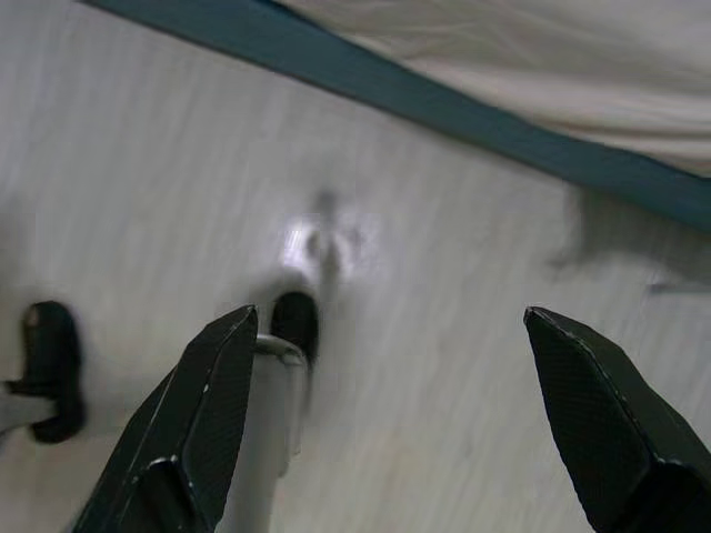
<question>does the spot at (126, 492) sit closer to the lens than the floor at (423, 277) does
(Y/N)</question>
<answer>Y</answer>
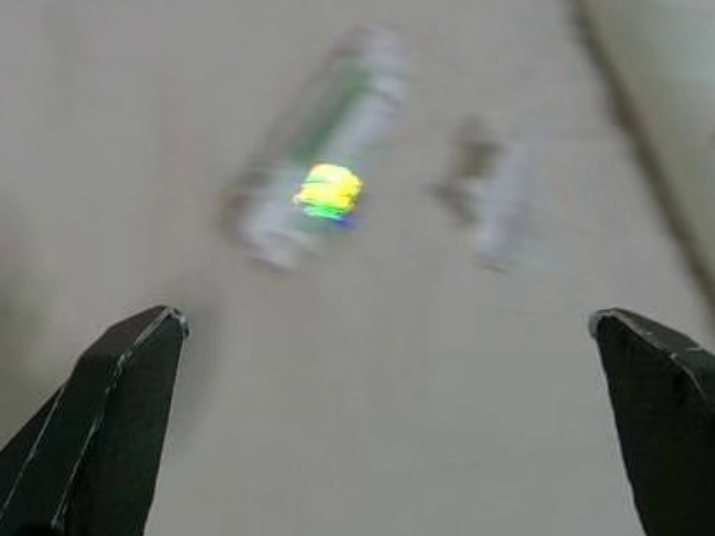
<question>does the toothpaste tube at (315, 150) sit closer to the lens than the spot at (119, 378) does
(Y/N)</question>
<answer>N</answer>
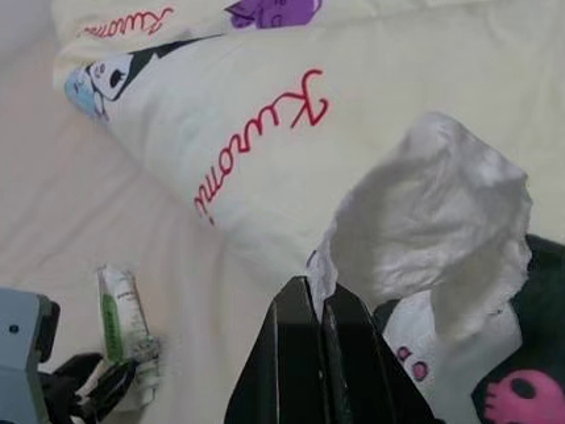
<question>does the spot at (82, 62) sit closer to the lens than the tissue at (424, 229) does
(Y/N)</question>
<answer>N</answer>
